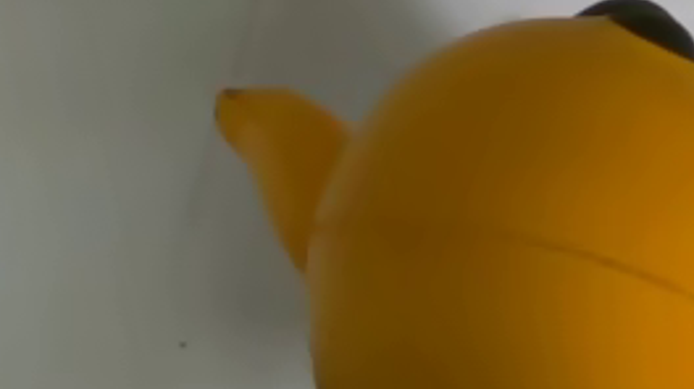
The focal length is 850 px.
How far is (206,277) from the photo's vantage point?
0.204 metres

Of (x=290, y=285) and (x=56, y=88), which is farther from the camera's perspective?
(x=56, y=88)

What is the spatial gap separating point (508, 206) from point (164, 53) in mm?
169

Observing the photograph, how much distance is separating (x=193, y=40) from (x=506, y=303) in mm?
170

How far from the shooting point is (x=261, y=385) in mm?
196

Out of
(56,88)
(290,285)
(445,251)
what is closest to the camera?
(445,251)

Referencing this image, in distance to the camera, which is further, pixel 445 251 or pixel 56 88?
pixel 56 88

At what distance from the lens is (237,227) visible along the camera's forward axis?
0.676 feet

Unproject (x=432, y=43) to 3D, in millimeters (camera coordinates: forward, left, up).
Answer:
(211, -22, 38)

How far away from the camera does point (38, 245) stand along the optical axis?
212mm

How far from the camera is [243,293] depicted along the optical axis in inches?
7.94

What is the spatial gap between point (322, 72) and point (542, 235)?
15.3cm

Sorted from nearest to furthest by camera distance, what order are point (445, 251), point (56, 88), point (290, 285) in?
point (445, 251), point (290, 285), point (56, 88)

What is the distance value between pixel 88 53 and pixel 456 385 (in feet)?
0.593

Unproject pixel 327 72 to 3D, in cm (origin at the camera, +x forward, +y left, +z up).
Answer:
(21.2, 0.4, 3.0)

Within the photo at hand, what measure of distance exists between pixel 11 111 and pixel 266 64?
0.063 m

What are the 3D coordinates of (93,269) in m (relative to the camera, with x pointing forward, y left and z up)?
(0.209, 0.057, -0.016)

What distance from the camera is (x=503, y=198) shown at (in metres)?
0.066

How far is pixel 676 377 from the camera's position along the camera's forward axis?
6.5 centimetres

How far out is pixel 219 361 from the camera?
199 millimetres

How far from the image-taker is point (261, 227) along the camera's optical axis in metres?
0.205

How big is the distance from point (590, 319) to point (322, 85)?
0.155m
